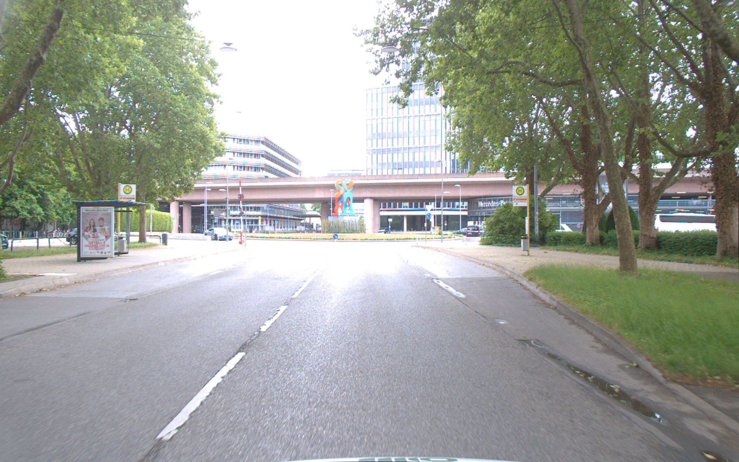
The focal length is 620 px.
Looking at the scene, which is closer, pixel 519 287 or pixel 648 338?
pixel 648 338

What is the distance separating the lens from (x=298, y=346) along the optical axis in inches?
320

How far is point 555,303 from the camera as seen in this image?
13.0 metres

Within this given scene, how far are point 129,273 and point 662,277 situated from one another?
17616 millimetres

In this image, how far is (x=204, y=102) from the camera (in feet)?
147

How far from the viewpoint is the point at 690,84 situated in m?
25.5

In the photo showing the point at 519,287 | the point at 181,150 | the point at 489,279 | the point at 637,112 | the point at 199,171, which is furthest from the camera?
the point at 199,171

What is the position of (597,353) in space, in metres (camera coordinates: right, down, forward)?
(2.88, 1.55, 8.05)

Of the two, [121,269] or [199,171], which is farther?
[199,171]

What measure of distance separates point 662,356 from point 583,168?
111 ft

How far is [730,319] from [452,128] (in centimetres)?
4492

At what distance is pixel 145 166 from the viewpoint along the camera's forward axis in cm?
4275

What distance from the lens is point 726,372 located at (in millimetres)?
6313

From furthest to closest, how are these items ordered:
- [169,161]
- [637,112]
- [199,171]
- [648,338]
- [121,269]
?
[199,171] > [169,161] > [637,112] > [121,269] > [648,338]

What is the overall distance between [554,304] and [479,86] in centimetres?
977

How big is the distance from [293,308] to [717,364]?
7477 mm

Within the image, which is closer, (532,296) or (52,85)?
(532,296)

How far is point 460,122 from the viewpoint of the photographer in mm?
49160

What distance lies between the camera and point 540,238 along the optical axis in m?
51.2

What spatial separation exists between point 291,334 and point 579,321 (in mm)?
4987

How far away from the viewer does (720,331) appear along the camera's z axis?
776cm

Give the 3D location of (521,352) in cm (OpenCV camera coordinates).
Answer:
(192, 156, 815)

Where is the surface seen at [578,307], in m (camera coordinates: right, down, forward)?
(3.64, 1.37, 11.17)
